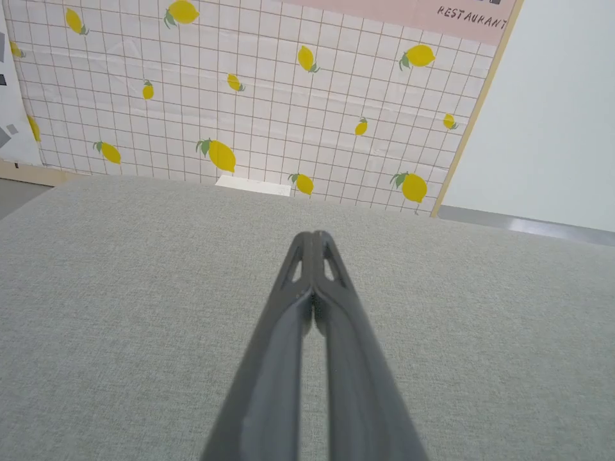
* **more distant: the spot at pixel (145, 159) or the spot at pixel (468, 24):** the spot at pixel (145, 159)
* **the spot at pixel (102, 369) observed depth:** 7.8 inches
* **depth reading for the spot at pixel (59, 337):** 8.3 inches
